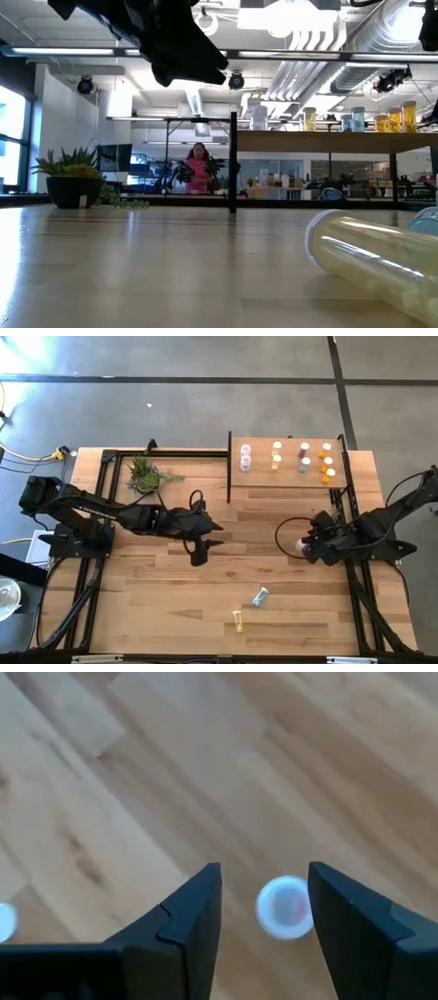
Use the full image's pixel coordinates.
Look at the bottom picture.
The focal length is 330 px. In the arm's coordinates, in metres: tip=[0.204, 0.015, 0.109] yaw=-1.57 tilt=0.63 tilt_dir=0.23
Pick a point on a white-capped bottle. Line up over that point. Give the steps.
White-capped bottle: at (284, 906)
Spot straight below the gripper: (278, 885)
Offset right in the picture: about 0.002 m
Offset up in the picture: about -0.010 m
Picture right, in the arm's axes = (cos(yaw), sin(yaw)) = (cos(-1.57), sin(-1.57)) = (0.001, -1.000)
Picture up, in the arm's axes = (-sin(yaw), cos(yaw)) = (1.000, 0.001)
Move = offset right * picture right + offset up * picture up = 0.002 * (0.001, -1.000) + (-0.010) * (1.000, 0.001) = (-0.010, -0.002) m
Goal = tip + move = (0.204, 0.015) + (-0.010, -0.002) = (0.194, 0.013) m
Length of the move = sqrt((-0.010)^2 + (-0.002)^2) = 0.010 m
Lined up before moving (within 0.02 m)? 0.010 < 0.02, so yes
